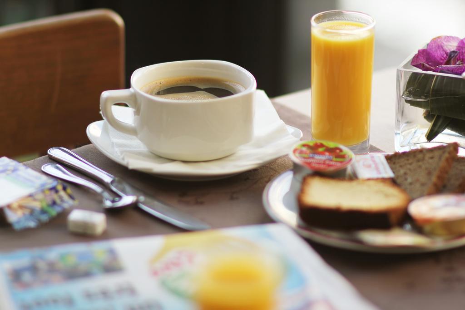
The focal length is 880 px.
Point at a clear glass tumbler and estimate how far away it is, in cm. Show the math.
Location: (342, 77)
Edges: (341, 11), (343, 144)
Apparent size = sqrt((343 - 341)^2 + (144 - 11)^2) = 133 px
Real size ≈ 10.7 cm
Distance = focal length * real size / apparent size = 880 * 10.7 / 133 = 70.8 cm
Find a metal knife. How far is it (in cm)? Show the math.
Location: (128, 190)
Edges: (50, 149), (209, 228)
Apparent size = sqrt((209 - 50)^2 + (228 - 149)^2) = 178 px
Real size ≈ 12.8 cm
Distance = focal length * real size / apparent size = 880 * 12.8 / 178 = 63.3 cm
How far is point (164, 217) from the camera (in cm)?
60.6
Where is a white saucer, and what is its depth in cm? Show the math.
Location: (108, 150)
Edges: (93, 144), (285, 154)
Apparent size = sqrt((285 - 93)^2 + (154 - 144)^2) = 192 px
Real size ≈ 14.6 cm
Distance = focal length * real size / apparent size = 880 * 14.6 / 192 = 66.9 cm
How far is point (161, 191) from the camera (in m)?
0.651
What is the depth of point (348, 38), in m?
0.688
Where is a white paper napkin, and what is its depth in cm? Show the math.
Location: (244, 155)
Edges: (123, 159), (297, 139)
Apparent size = sqrt((297 - 123)^2 + (159 - 139)^2) = 175 px
Real size ≈ 13.6 cm
Distance = focal length * real size / apparent size = 880 * 13.6 / 175 = 68.4 cm
